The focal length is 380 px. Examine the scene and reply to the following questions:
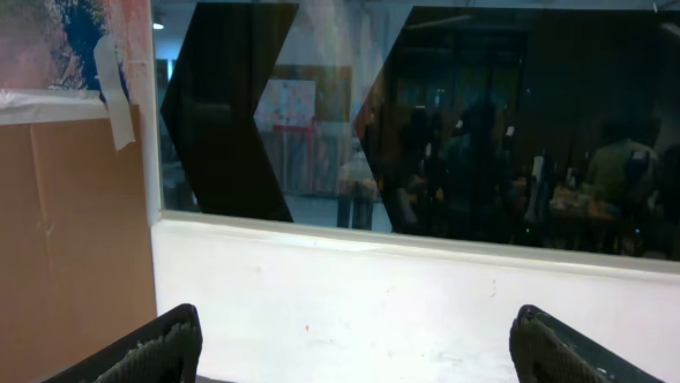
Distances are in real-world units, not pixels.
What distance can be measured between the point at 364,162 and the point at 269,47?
0.913 feet

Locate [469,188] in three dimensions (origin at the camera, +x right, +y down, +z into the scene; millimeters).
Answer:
(235, -5, 674)

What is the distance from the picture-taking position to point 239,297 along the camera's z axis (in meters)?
0.80

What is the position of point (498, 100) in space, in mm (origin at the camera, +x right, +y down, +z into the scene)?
(272, -156, 634)

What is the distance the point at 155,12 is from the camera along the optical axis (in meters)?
0.74

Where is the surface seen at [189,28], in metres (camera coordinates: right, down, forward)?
(-0.292, -0.318, 0.736)

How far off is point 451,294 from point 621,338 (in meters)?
0.31

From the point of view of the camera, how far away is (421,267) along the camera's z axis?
0.70 metres

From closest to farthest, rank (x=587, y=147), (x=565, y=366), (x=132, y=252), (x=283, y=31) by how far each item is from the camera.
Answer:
(x=565, y=366)
(x=587, y=147)
(x=283, y=31)
(x=132, y=252)

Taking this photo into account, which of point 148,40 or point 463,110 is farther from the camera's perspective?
point 148,40

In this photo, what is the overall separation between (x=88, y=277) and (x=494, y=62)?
78.4 centimetres

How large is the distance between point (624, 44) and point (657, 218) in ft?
0.97

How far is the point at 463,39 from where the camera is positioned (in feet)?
2.06

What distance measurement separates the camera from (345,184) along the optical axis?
726mm

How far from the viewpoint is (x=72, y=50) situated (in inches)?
23.31

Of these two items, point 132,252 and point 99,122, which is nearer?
point 99,122

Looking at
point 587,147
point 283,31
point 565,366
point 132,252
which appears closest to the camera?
point 565,366

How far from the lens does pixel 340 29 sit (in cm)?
67.0

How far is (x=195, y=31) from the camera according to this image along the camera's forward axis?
0.73m

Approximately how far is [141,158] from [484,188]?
0.66 meters

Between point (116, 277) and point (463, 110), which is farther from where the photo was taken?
point (116, 277)

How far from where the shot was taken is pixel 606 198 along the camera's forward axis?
2.052 feet

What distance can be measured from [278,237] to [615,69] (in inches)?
25.91
